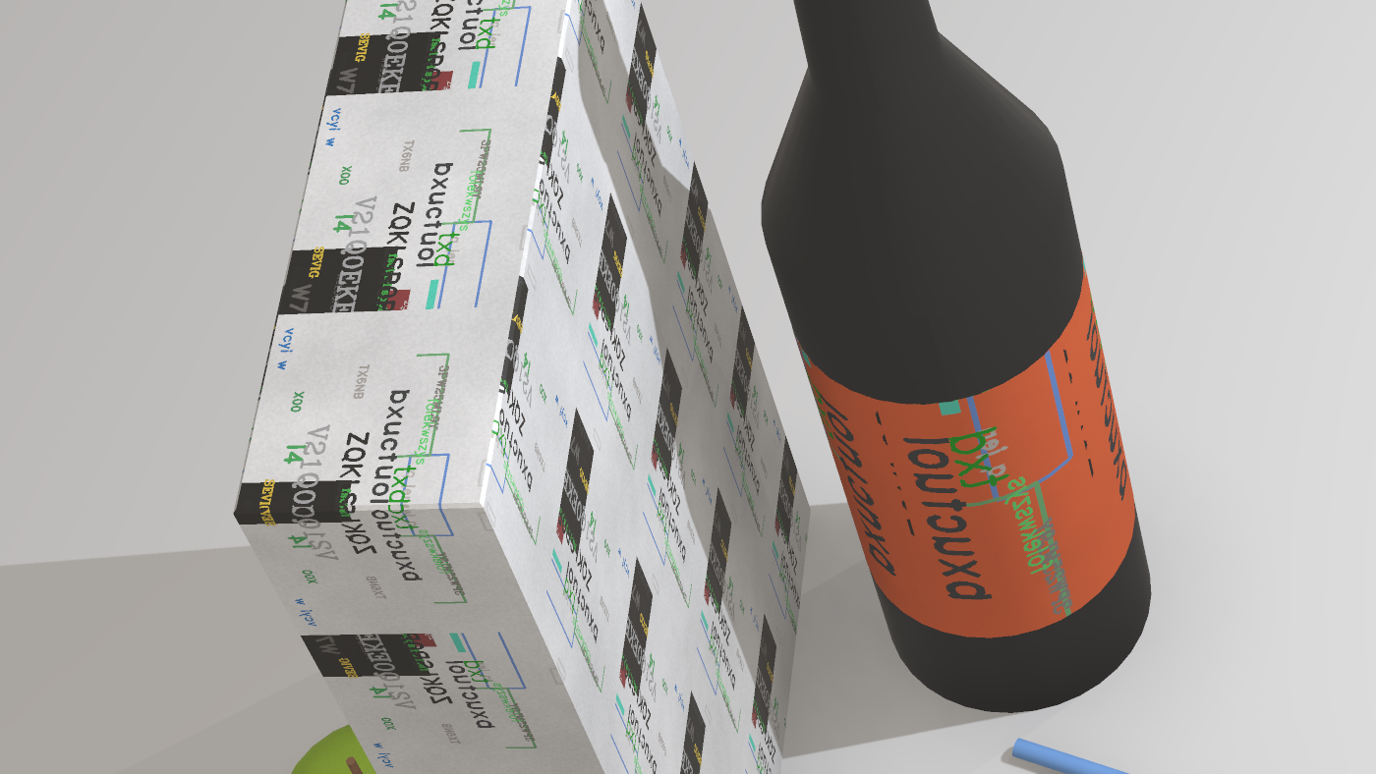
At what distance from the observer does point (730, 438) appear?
1.013 meters

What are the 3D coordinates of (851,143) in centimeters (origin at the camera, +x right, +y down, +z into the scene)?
(3.9, -5.7, 88.9)

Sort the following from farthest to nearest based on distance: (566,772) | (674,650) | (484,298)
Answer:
(674,650), (566,772), (484,298)

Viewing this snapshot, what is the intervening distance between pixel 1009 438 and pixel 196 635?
29.6 cm

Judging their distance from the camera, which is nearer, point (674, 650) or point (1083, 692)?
point (674, 650)

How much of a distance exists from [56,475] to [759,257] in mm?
230

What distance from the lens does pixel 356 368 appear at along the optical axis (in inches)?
32.20

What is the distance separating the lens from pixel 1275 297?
112.1 cm

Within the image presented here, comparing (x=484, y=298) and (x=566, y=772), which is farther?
(x=566, y=772)

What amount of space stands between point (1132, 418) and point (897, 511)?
5.69 inches

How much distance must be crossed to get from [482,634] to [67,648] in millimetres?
340

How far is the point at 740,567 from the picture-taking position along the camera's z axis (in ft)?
3.345

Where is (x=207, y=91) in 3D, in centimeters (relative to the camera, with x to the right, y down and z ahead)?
(-16.1, -9.9, 126.4)

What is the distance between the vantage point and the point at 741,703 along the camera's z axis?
1.016 m

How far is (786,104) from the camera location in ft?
3.958

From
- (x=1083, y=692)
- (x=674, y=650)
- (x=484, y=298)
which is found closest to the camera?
(x=484, y=298)

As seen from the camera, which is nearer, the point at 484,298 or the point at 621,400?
the point at 484,298

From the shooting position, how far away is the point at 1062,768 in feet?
3.405

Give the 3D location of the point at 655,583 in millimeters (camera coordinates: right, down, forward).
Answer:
(-8, 48, 928)

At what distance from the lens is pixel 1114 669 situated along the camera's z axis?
1.057 meters

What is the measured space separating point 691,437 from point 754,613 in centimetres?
8.3

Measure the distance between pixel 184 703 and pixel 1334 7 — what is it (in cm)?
41.6

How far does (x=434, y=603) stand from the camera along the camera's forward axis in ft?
2.702
